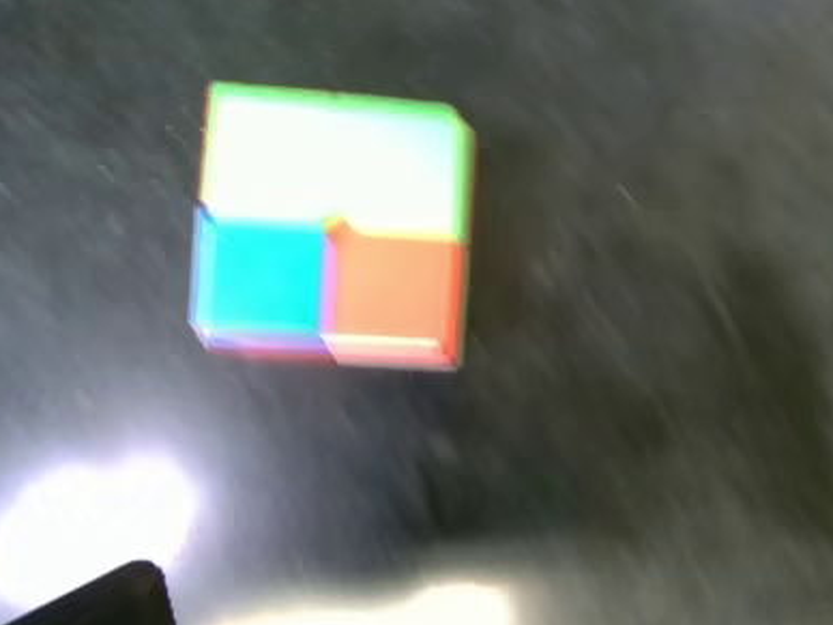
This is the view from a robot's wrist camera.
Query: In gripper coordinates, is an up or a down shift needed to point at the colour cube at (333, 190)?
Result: up
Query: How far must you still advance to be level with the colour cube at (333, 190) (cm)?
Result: 6.5
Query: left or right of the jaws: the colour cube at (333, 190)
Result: left
